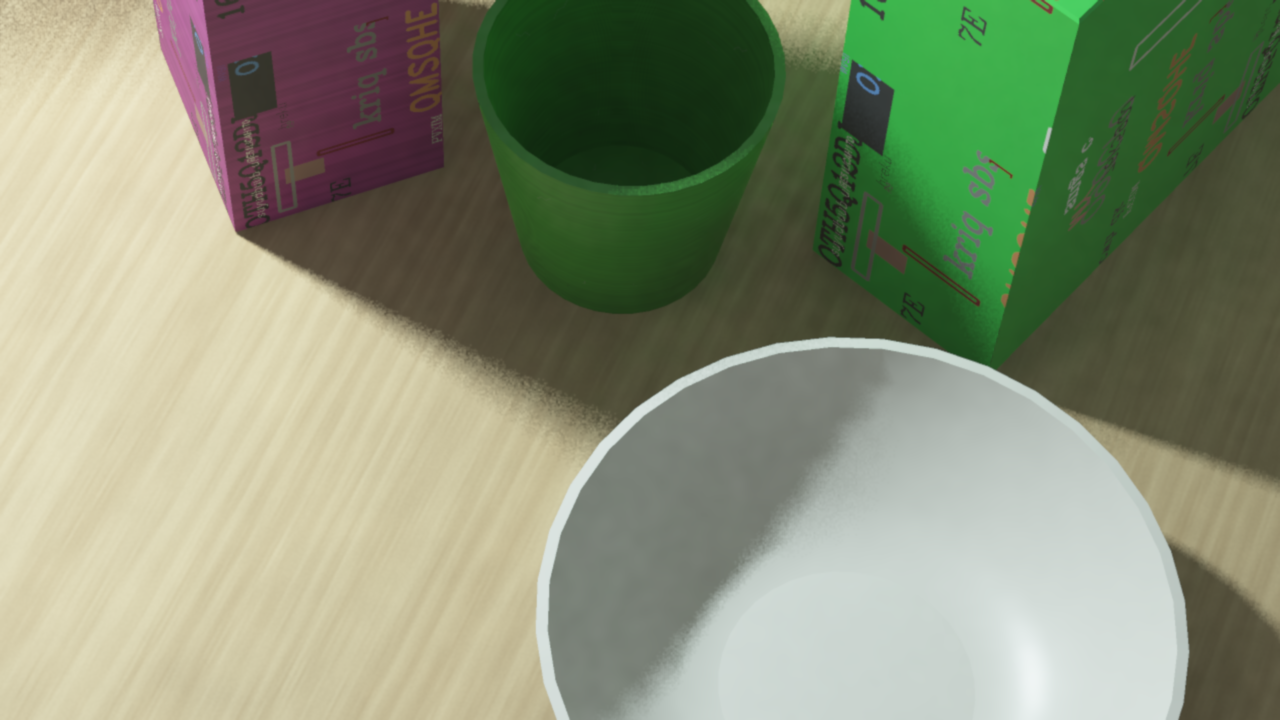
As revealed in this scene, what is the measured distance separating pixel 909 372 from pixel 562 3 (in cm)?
14.5

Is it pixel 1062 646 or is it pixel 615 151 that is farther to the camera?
pixel 615 151

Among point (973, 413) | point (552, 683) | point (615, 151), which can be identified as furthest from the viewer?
point (615, 151)

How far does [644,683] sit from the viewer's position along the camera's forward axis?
807 millimetres

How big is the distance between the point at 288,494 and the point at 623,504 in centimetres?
9.9

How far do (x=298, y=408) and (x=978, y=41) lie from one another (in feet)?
0.745

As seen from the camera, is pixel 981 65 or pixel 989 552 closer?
pixel 981 65

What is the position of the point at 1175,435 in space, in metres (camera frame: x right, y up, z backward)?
(0.153, -0.022, -0.866)

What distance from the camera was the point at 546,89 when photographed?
0.876 meters

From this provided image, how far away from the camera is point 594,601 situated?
803 millimetres

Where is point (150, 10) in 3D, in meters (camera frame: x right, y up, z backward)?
(-0.151, 0.107, -0.931)

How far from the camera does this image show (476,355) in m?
0.871

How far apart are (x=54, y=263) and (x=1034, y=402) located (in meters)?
0.288

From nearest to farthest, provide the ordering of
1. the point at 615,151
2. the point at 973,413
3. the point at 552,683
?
the point at 552,683 < the point at 973,413 < the point at 615,151

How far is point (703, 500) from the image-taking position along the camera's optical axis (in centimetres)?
82.9

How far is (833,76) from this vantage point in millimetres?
927

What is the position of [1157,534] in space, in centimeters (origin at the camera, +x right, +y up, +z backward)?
(13.6, -4.6, -79.6)

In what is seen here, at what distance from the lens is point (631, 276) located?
85.5cm

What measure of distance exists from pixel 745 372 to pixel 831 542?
0.056 meters

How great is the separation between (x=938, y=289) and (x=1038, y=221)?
0.179 ft

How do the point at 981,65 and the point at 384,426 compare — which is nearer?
the point at 981,65

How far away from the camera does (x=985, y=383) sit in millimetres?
820

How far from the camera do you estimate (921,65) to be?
0.788m
